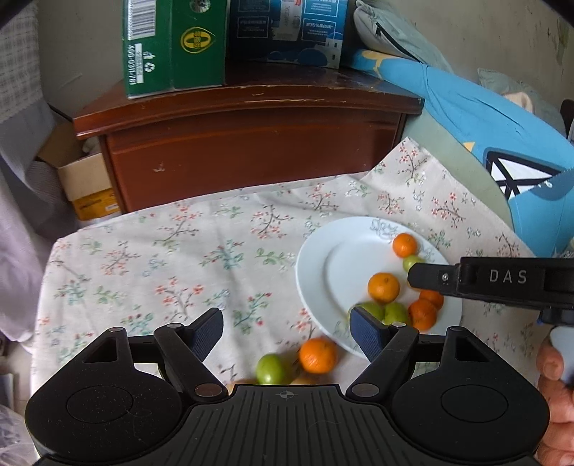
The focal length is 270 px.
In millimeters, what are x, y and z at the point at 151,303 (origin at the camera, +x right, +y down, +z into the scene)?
(-146, 59, 256)

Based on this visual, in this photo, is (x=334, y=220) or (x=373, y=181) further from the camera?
(x=373, y=181)

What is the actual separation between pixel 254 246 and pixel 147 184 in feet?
0.557

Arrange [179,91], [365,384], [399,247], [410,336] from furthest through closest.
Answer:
[399,247], [179,91], [410,336], [365,384]

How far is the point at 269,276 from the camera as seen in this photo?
0.295 metres

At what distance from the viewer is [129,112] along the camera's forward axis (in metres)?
0.228

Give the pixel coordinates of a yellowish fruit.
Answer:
[247, 381]

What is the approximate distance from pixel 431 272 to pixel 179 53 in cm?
31.0

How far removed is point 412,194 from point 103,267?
0.468 metres

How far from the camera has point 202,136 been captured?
11.72 inches

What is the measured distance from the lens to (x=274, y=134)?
1.091 ft

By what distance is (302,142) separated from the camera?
35.8cm

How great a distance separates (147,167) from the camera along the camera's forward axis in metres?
0.299

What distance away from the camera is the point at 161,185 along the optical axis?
0.325 metres

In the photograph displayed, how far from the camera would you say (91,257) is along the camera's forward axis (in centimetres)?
28.6

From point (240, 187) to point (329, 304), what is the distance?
8.51 inches

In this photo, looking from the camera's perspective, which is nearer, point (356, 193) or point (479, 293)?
point (479, 293)

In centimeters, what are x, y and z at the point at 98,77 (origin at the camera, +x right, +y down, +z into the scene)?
(-48.2, -43.1, 44.9)
